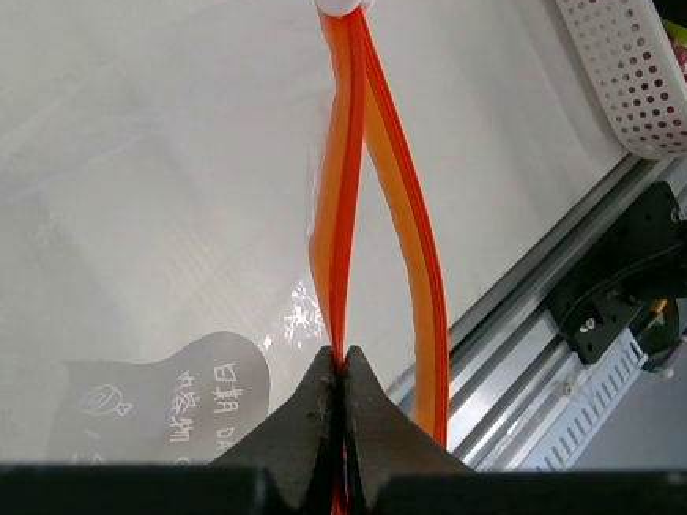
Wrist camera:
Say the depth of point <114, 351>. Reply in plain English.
Along the camera's viewing axis, point <114, 351> is 0.311 m out.

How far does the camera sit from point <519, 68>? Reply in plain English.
The photo places point <519, 68> at a depth of 0.493 m.

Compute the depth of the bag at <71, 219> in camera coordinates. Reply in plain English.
The bag at <71, 219> is at a depth of 0.309 m.

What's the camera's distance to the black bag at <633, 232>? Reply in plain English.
I'd need a view that shows the black bag, and this one doesn't.

